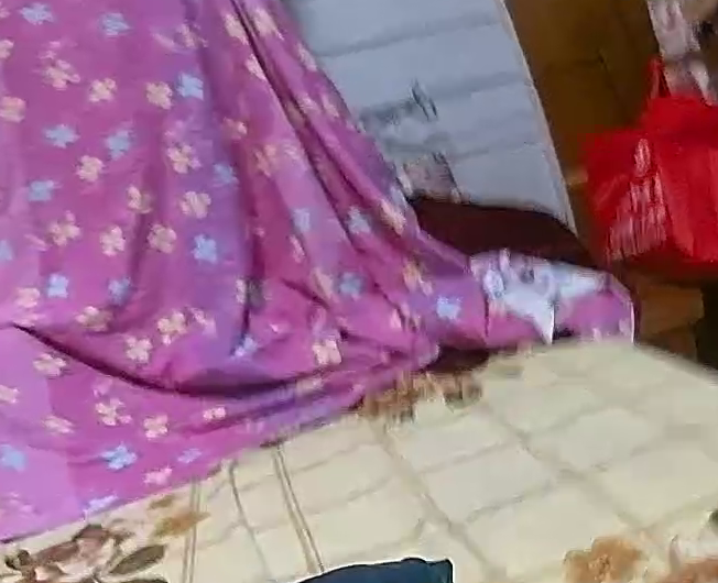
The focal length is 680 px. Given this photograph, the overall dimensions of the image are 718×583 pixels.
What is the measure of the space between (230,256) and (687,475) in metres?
0.712

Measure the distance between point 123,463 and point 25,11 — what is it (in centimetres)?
72.2

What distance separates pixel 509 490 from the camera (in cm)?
50.0

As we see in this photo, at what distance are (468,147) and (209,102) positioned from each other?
48.5 cm

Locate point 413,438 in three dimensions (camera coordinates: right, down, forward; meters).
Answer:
(0.054, 0.140, 0.648)

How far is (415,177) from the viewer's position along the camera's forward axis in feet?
3.993

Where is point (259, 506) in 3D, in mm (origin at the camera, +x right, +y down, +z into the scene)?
(-89, 194, 590)

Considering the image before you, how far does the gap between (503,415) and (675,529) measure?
10.61 inches

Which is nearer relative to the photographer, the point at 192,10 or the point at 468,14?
the point at 192,10

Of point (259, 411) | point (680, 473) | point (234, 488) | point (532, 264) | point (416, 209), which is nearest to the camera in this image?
point (680, 473)

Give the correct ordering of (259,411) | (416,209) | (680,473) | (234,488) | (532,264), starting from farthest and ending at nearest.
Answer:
(416,209)
(532,264)
(259,411)
(234,488)
(680,473)

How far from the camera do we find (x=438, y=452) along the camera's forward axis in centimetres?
60.3

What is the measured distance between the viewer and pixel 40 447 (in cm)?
81.4

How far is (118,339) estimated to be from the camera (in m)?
0.948

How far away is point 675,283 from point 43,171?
0.998m

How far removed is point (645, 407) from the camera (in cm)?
57.5

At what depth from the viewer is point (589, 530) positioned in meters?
0.417

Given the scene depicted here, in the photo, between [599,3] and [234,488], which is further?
[599,3]

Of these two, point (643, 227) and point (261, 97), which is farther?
point (643, 227)

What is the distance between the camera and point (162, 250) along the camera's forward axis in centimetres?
97.3

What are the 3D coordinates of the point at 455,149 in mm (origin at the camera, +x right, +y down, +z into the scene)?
(180, -264, 1228)

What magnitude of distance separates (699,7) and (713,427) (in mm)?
792

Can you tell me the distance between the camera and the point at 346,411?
0.858 m
